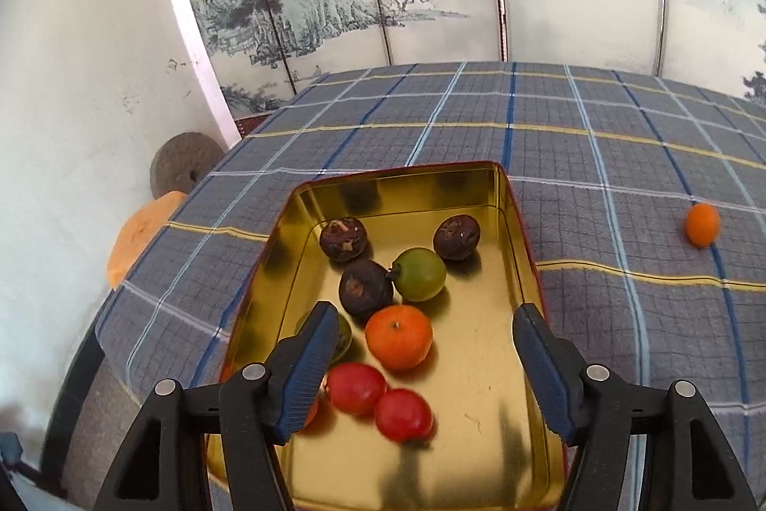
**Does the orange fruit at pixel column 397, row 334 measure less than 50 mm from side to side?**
yes

